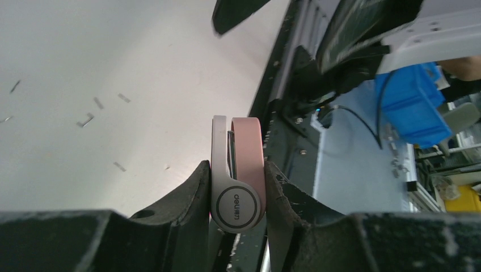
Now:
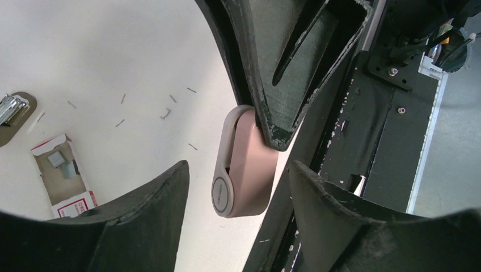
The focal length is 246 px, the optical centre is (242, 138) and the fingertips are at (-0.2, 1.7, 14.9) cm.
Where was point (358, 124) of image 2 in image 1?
[276, 159]
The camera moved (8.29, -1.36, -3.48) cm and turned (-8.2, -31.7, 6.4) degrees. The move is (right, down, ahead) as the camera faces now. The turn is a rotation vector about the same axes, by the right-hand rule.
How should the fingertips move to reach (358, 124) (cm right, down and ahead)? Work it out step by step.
Match in image 1: (276, 159)
Lens distortion: small
Without the rotation = (276, 159) rotated by (8.2, 31.7, -6.4) degrees = (446, 109)
Disparity in x = 446 − 358 = 88 px
Pixels from centre = 446 − 242 = 204 px
Depth = (focal length × move right − pixels from centre × move ahead) / disparity = (246 × 8.29 − 204 × (-3.48)) / 88 = (2039.34 − (-709.92)) / 88 = 2749.26 / 88 = 31.2 cm
Right of the camera ≈ 14.9 cm
Down from the camera ≈ -1.8 cm
From the fingertips = (right, down, depth) − fingertips = (14.9, -1.8, 31.2) − (-0.2, 1.7, 14.9) = (15.1, -3.5, 16.3) cm
If I closed now, would that point be between the fingertips? no
